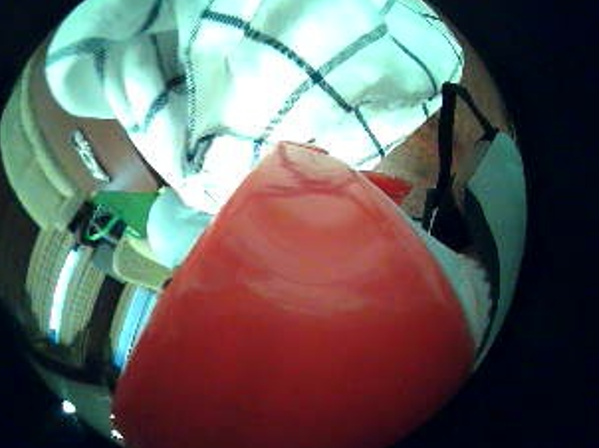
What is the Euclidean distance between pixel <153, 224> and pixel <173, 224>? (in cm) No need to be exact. 5 centimetres.
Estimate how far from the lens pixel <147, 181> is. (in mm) 179 millimetres.
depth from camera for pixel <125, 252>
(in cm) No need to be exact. 52 centimetres.
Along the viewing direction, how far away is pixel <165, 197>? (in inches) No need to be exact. 7 inches.
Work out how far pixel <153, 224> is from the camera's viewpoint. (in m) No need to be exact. 0.18 metres.
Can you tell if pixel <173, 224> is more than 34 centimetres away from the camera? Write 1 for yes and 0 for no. 0
